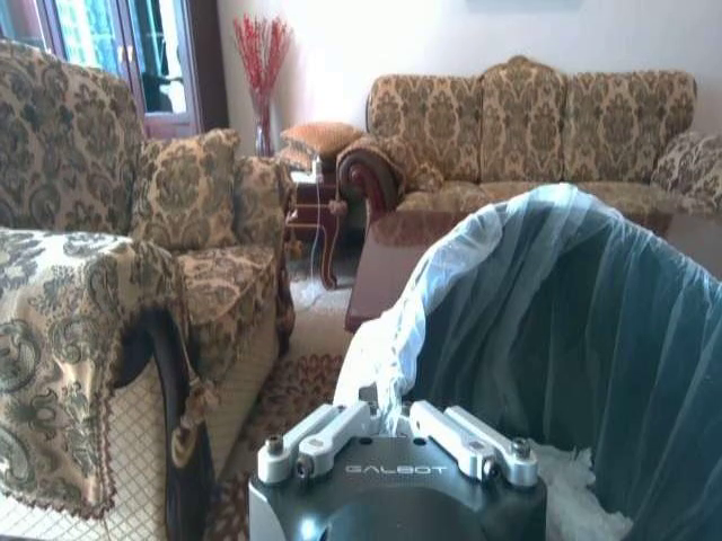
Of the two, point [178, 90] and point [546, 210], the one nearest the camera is point [546, 210].
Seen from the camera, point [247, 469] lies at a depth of 1.2 m.
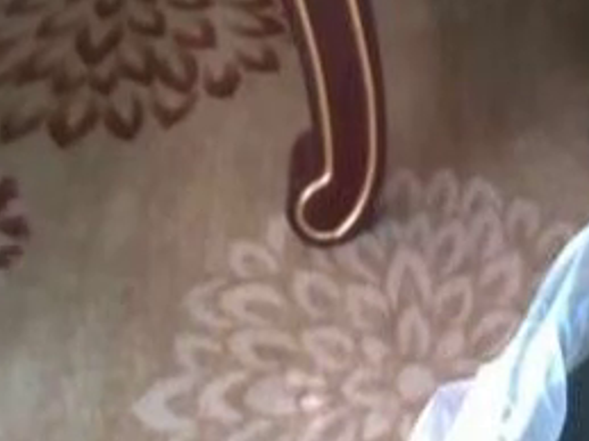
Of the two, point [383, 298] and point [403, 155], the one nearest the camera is point [383, 298].
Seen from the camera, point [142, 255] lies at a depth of 0.8 m.
